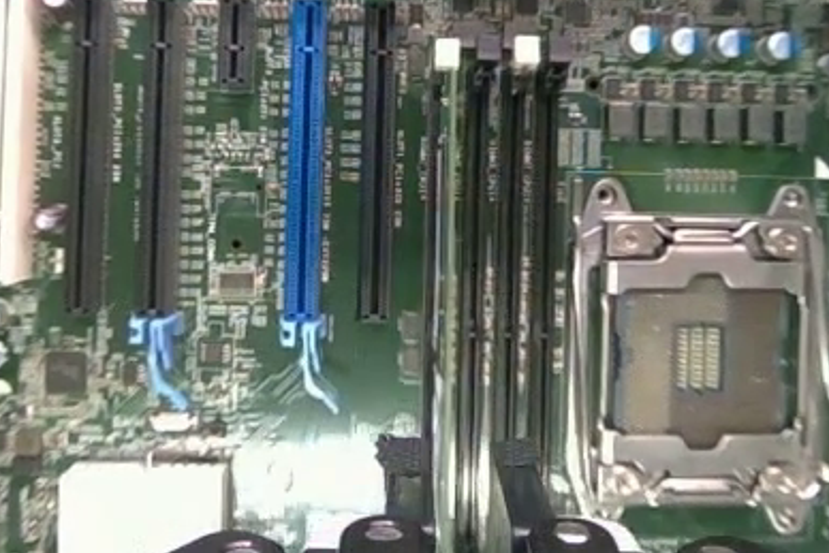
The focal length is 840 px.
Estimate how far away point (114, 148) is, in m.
0.240
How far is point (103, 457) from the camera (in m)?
0.238
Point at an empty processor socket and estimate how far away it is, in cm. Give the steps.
Location: (710, 368)
Opposite edges: (701, 505), (708, 217)
Apparent span = √((708 - 701)² + (505 - 217)²) = 288 px
True span ≈ 8.3 cm
Distance = focal length × true span / apparent span = 840 × 8.3 / 288 = 24.2 cm
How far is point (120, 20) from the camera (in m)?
0.242
